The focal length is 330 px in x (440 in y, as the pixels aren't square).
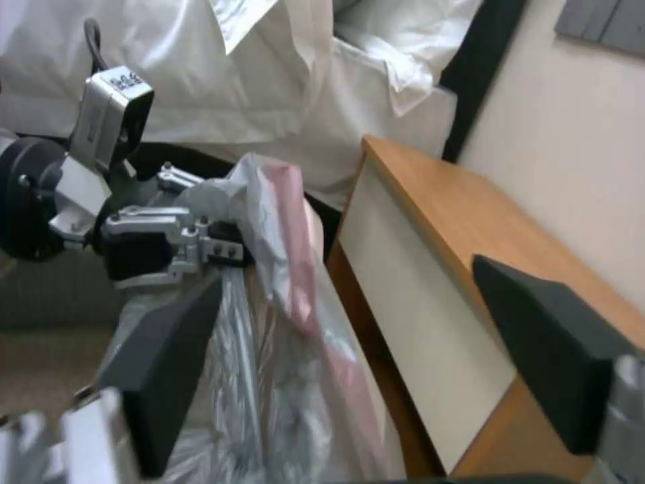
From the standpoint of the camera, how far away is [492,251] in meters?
0.420

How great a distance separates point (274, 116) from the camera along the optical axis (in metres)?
0.517

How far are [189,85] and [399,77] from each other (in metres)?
0.379

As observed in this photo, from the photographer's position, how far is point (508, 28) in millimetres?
668

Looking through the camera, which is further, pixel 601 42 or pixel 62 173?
pixel 601 42

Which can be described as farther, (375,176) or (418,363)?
(375,176)

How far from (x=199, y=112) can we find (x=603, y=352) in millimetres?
516

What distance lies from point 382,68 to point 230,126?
30.5cm

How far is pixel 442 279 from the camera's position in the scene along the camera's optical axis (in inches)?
15.94

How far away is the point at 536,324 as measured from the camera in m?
0.094

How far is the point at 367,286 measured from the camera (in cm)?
55.6

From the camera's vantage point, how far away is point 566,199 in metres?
0.578

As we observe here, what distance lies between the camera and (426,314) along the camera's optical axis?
1.402 ft

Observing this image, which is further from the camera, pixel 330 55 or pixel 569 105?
pixel 569 105

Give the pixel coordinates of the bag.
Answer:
[289,256]

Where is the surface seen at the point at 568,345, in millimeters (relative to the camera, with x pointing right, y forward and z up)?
(62, 82, -20)

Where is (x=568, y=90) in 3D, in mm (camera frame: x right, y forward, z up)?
(448, 587, 208)

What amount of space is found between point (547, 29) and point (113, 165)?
754mm
